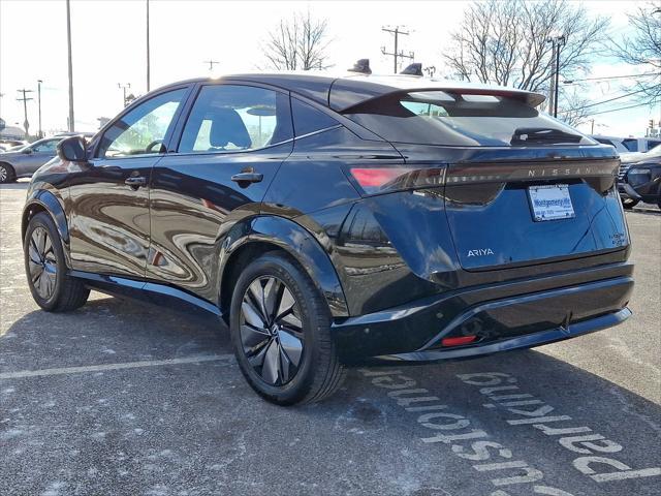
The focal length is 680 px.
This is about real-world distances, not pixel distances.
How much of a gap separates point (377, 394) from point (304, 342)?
666 mm

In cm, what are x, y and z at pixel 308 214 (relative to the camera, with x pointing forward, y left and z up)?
(306, 10, 15)

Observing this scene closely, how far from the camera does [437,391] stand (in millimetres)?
3619

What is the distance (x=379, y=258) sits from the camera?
2844 millimetres

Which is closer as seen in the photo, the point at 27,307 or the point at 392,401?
the point at 392,401

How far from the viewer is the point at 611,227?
336 cm

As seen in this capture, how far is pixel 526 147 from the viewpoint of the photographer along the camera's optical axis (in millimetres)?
3021

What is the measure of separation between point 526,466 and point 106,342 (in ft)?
9.15

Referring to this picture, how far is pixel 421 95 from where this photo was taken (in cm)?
316

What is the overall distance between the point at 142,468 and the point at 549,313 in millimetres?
1861

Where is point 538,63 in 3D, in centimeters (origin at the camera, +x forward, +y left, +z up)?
(4422, -1347, 1193)

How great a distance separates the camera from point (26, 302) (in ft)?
18.0

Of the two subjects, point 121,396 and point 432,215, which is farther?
point 121,396

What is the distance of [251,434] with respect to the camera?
10.0 ft

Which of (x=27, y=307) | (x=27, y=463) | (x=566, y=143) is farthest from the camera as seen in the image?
(x=27, y=307)

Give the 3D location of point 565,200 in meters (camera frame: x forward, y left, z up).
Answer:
(3.15, -1.08, 0.22)

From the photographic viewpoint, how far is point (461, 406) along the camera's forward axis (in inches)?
134

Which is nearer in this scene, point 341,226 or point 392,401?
point 341,226

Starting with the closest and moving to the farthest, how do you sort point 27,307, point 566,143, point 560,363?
point 566,143, point 560,363, point 27,307

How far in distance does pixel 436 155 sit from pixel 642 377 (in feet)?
6.64

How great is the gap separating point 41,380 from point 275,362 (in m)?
1.34

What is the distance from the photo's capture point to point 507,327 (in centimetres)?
294

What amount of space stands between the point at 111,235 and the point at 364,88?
6.86 ft
